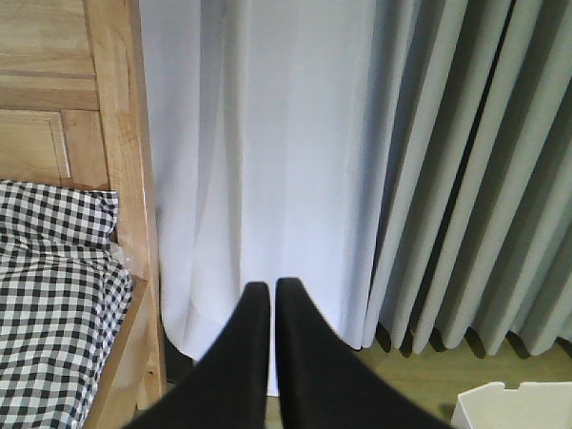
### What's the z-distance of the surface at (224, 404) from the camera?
Roughly 6.8 cm.

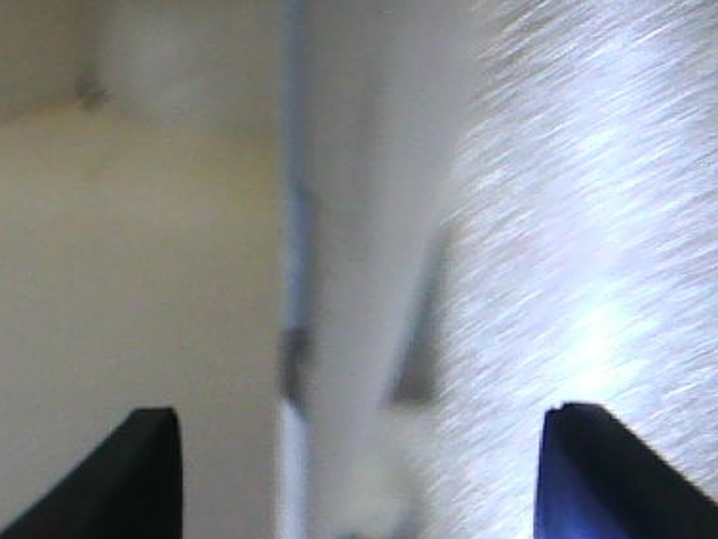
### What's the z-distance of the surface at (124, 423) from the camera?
Roughly 10.4 cm.

